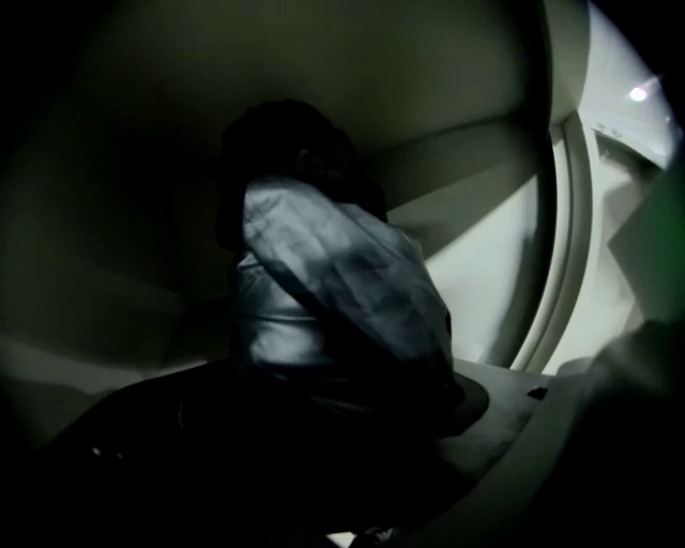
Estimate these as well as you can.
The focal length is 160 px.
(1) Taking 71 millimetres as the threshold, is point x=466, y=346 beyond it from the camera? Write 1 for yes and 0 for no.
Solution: 1
